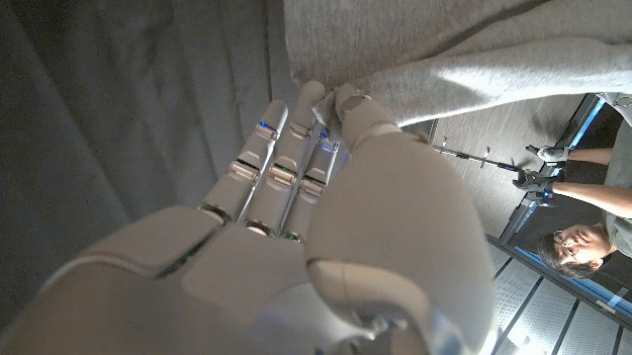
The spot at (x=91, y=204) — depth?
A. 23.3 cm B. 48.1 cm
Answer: B. 48.1 cm
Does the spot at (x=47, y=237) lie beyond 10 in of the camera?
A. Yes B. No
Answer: A. Yes
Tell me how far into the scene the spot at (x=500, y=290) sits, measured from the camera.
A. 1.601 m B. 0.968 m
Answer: A. 1.601 m
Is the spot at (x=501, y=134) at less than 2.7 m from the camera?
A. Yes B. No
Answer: A. Yes
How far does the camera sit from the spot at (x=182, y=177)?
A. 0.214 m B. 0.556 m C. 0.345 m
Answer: B. 0.556 m
